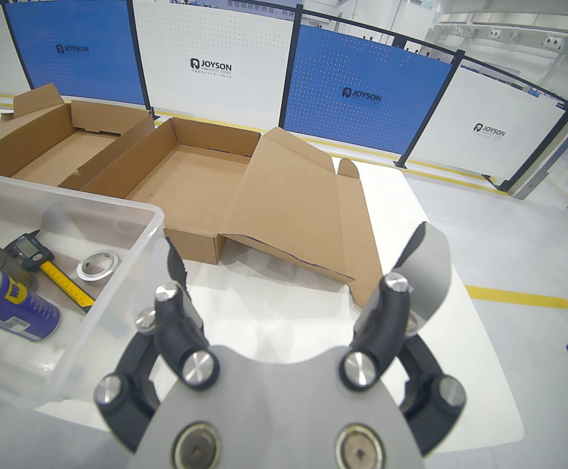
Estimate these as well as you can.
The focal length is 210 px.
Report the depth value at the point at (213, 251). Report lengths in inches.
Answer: about 11 in
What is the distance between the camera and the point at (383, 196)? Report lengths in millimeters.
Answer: about 508 mm
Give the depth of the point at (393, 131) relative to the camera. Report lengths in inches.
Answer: about 89 in
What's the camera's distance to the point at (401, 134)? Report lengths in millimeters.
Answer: about 2283 mm
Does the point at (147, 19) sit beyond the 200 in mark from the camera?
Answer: no
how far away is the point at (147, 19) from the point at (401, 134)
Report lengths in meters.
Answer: about 2.73 m
